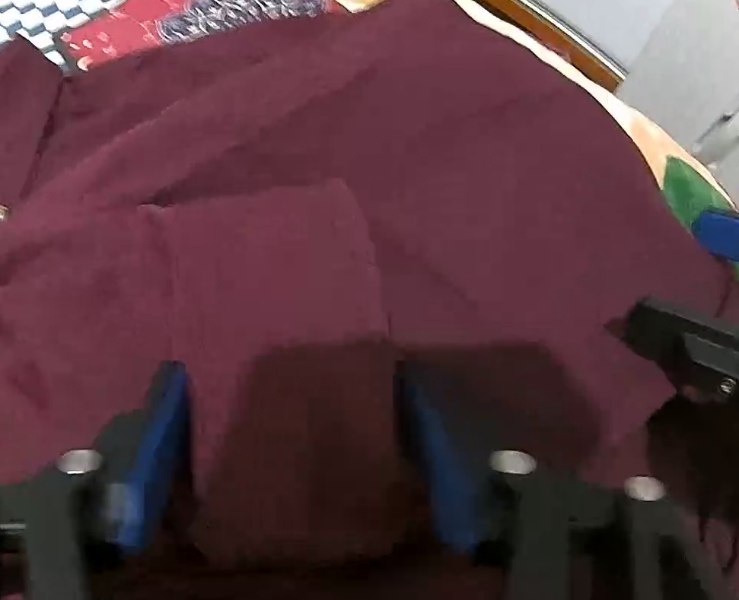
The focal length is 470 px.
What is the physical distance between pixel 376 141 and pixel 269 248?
0.058 meters

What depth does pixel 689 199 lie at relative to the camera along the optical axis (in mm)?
225

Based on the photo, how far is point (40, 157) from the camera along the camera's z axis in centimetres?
17.6

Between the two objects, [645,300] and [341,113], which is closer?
[645,300]

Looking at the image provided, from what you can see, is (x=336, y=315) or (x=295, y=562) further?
(x=336, y=315)

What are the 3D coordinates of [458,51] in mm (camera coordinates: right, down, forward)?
(41, -103, 175)

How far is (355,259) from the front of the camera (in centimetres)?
13.4

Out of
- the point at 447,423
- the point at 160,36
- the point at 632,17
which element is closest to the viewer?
the point at 447,423

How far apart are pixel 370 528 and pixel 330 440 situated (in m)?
0.024

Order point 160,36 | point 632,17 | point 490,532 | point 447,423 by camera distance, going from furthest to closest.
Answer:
point 632,17
point 160,36
point 447,423
point 490,532

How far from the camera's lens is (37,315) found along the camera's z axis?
113mm

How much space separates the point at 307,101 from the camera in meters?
0.159

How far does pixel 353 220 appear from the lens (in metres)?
0.140

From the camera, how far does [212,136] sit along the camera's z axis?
5.98 inches

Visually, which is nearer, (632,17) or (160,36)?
(160,36)

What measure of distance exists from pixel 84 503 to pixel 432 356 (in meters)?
0.096

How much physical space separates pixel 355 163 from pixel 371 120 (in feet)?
0.064

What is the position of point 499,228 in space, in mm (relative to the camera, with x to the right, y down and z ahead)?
(43, -23, 149)

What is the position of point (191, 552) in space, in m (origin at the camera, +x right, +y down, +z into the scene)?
(-0.040, 0.062, 0.095)

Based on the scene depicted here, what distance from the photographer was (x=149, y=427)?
0.277 ft

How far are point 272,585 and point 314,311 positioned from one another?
0.074m

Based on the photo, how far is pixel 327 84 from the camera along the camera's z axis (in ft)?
0.535

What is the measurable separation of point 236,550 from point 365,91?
0.511ft
